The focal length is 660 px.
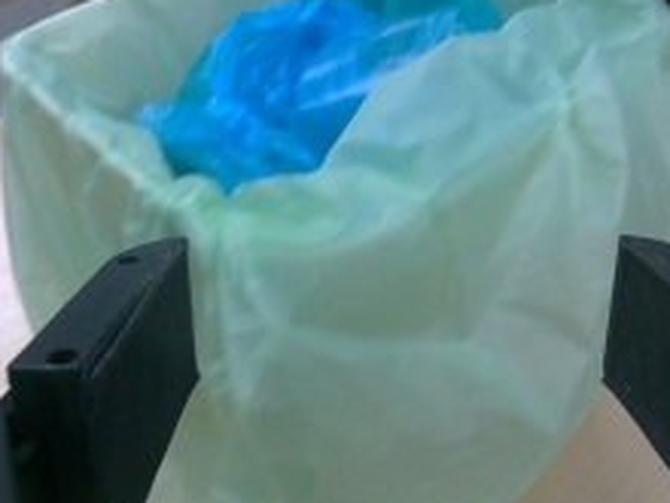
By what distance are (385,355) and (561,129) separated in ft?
0.21

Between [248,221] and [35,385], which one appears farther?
[248,221]

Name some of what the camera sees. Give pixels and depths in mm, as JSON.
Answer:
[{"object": "green bag", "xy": [391, 245], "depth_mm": 126}]

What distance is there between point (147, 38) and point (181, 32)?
1.3cm

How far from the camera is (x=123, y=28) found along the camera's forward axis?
22.8cm

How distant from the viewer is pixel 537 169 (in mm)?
140

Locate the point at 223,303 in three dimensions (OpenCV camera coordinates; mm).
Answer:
(-21, 10, 124)

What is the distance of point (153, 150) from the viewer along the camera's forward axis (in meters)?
0.17

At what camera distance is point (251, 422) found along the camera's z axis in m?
0.12

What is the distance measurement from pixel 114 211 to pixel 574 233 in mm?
105

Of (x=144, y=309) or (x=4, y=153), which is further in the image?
(x=4, y=153)

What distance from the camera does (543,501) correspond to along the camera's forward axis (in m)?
0.23

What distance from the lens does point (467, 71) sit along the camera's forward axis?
14.6 centimetres

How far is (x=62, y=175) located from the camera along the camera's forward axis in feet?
0.58

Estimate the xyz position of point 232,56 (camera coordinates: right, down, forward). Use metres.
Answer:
(-0.034, -0.066, 0.221)

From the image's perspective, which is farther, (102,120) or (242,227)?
(102,120)

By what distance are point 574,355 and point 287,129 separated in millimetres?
108

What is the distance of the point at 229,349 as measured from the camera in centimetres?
12.3
